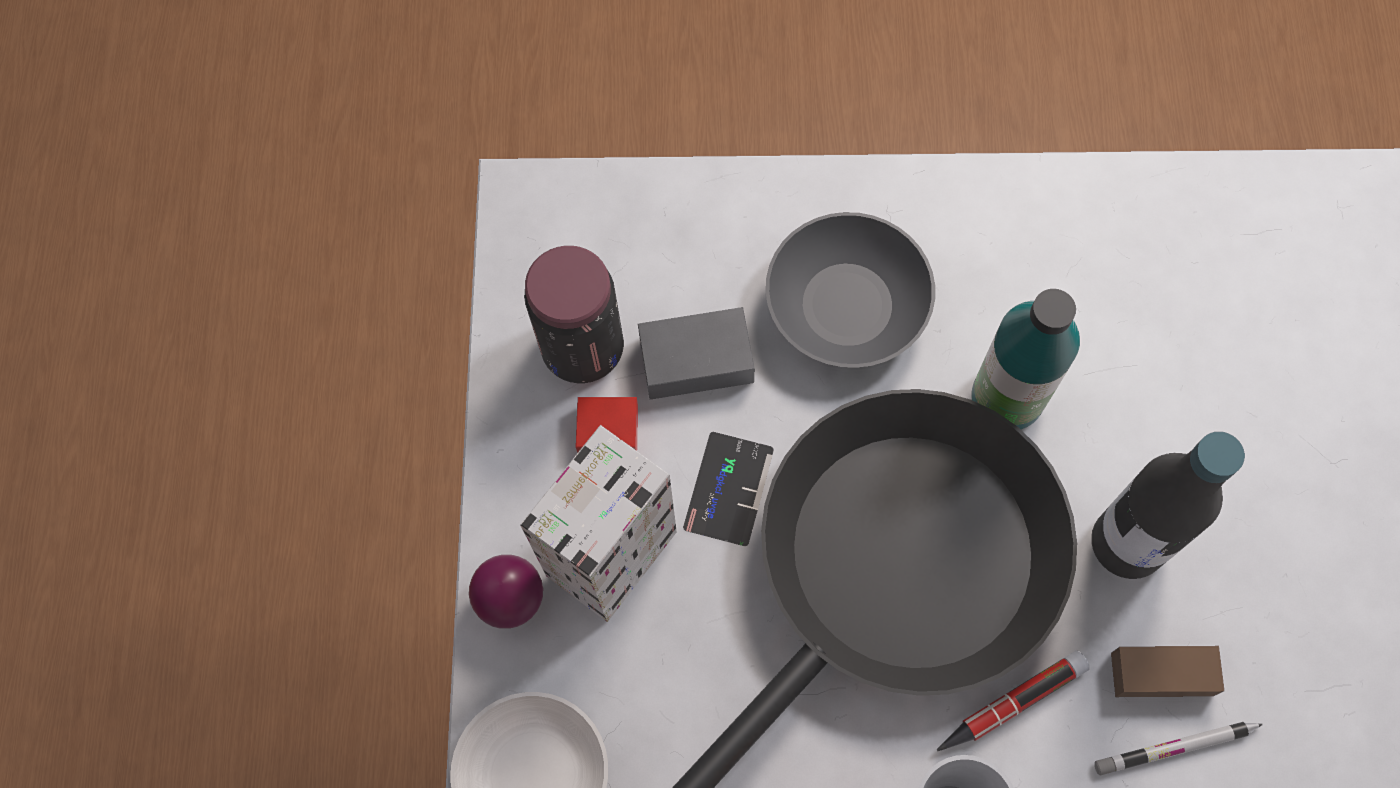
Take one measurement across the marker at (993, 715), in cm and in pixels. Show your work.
Real size ≈ 13.2 cm
Opposite edges: (937, 750), (1085, 658)
Apparent size = √((1085 − 937)² + (750 − 658)²) = 174 px
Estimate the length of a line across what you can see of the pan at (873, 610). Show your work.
Real size ≈ 20.1 cm
Opposite edges: (767, 576), (1025, 659)
Apparent size = √((1025 − 767)² + (659 − 576)²) = 271 px
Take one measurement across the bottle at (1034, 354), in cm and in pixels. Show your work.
Real size ≈ 5.8 cm
Opposite edges: (996, 332), (1065, 373)
Apparent size = √((1065 − 996)² + (373 − 332)²) = 80 px
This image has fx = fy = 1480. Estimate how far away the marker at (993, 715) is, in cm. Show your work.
Distance = focal length × real size / apparent size = 1480 × 13.2 / 174 = 112.3 cm
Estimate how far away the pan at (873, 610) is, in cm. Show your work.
Distance = focal length × real size / apparent size = 1480 × 20.1 / 271 = 109.8 cm
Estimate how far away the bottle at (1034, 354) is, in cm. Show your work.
Distance = focal length × real size / apparent size = 1480 × 5.8 / 80 = 107.3 cm
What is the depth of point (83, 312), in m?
2.212
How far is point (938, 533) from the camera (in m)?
1.171
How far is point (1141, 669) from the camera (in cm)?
111.0
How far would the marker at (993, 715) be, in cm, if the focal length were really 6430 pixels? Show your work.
Distance = focal length × real size / apparent size = 6430 × 13.2 / 174 = 487.8 cm
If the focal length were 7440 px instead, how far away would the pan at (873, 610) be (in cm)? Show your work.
Distance = focal length × real size / apparent size = 7440 × 20.1 / 271 = 551.8 cm
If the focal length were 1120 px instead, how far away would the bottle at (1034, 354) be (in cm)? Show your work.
Distance = focal length × real size / apparent size = 1120 × 5.8 / 80 = 81.2 cm
